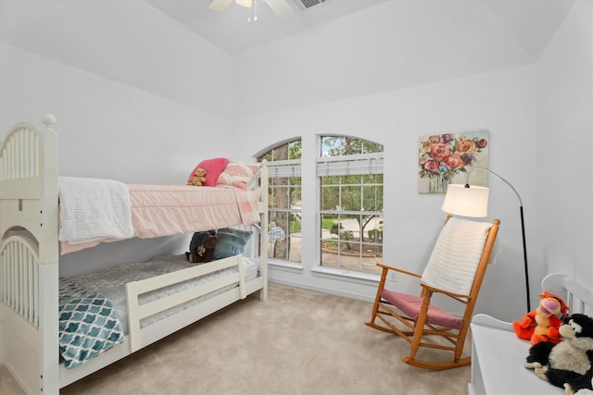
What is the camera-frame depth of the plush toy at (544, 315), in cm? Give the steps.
Edge pixels: (561, 298), (521, 339)
Actual size across the view: about 30.3 cm
Apparent size = sqrt((561 - 521)^2 + (339 - 298)^2) = 57 px
Focal length: about 270 px
Depth = focal length * actual size / apparent size = 270 * 30.3 / 57 = 143.5 cm
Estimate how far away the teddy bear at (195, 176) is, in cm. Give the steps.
Edge pixels: (187, 181), (205, 181)
Actual size across the view: about 20.1 cm
Apparent size = 205 - 187 = 18 px
Depth = focal length * actual size / apparent size = 270 * 20.1 / 18 = 301.5 cm
